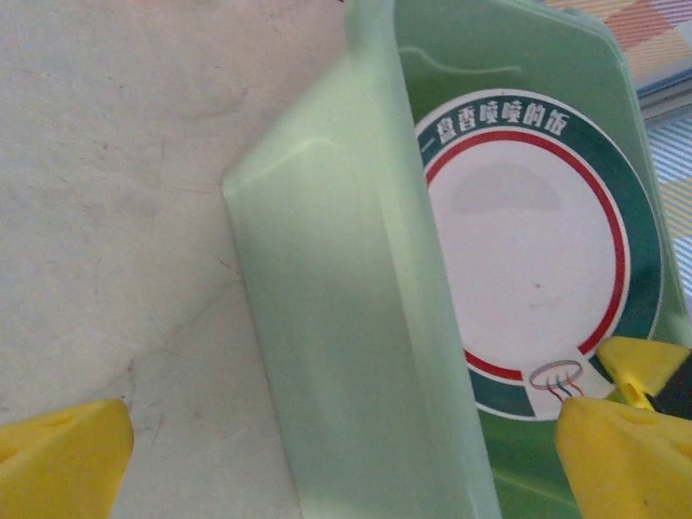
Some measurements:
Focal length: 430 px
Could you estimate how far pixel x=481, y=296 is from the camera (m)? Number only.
0.233
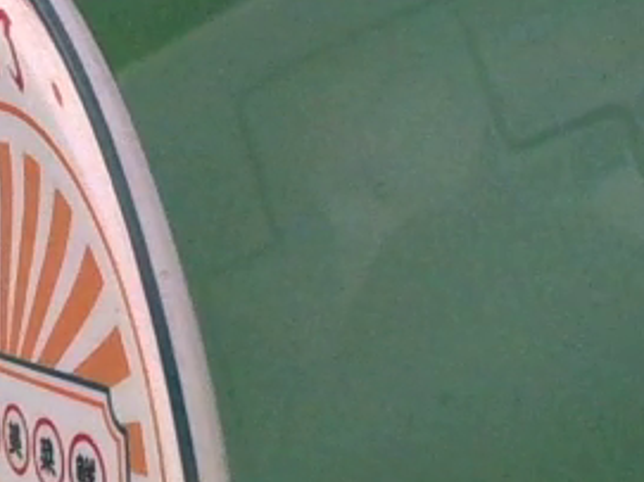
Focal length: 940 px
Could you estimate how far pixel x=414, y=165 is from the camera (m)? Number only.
0.299
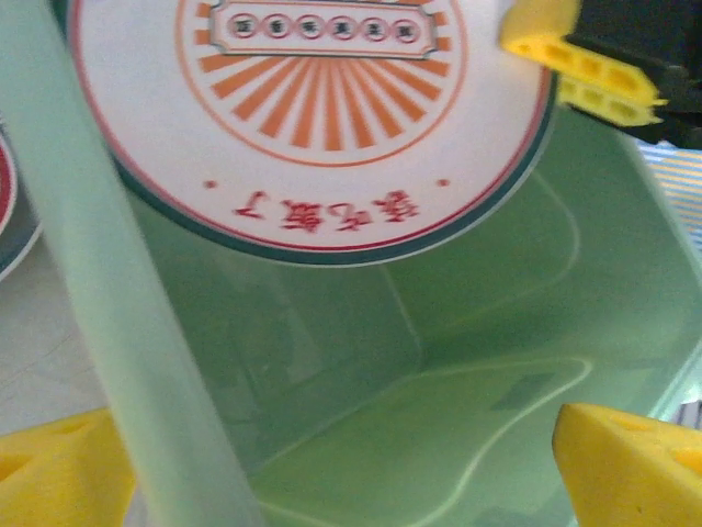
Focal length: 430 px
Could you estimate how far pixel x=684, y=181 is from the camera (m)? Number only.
0.461
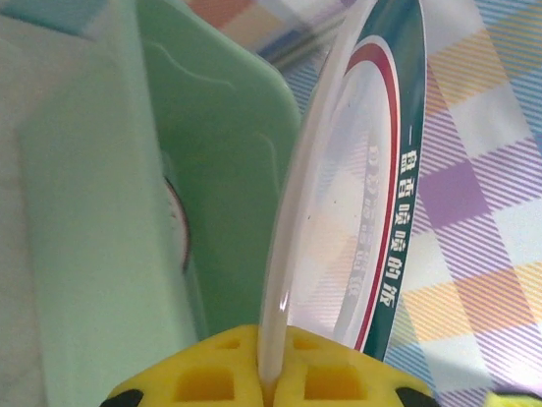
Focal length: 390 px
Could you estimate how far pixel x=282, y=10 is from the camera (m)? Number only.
0.589
